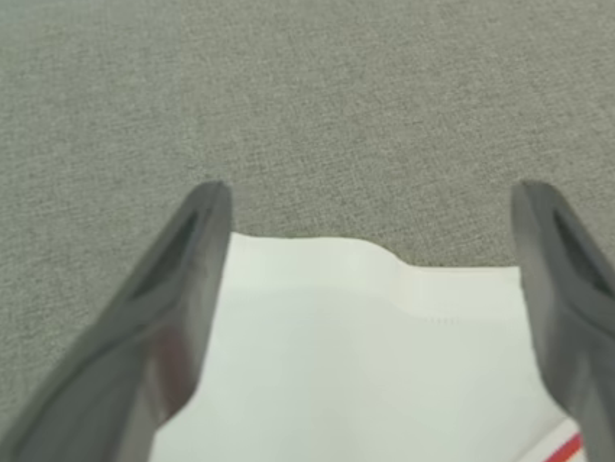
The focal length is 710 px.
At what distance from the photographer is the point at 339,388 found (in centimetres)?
20.5

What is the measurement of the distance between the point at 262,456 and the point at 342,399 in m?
0.026

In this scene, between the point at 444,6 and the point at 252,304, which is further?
the point at 444,6

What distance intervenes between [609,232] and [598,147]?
36mm

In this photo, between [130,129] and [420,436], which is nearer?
[420,436]

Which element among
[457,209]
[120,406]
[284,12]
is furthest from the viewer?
[284,12]

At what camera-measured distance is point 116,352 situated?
0.262ft

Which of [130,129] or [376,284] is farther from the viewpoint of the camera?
[130,129]

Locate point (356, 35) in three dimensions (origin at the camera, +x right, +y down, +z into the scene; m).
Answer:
(0.020, -0.080, 0.284)

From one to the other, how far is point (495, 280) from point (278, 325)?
0.067m

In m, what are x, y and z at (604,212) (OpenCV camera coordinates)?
(0.104, -0.006, 0.242)

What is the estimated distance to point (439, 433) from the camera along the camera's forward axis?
0.199m

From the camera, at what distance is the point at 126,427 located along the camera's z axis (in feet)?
0.243

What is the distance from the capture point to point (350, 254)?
0.720ft

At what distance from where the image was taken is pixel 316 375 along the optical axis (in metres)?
0.206

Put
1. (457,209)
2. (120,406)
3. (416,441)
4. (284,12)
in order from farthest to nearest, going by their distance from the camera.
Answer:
1. (284,12)
2. (457,209)
3. (416,441)
4. (120,406)

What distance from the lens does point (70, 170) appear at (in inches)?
9.60

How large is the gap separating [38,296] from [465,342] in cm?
12.7

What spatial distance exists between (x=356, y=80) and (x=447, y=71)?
0.121ft

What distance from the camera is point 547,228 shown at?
0.296ft

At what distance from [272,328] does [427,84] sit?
4.60 inches

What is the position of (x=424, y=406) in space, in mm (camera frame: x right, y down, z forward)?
(33, 48, 202)

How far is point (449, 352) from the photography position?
20.8cm
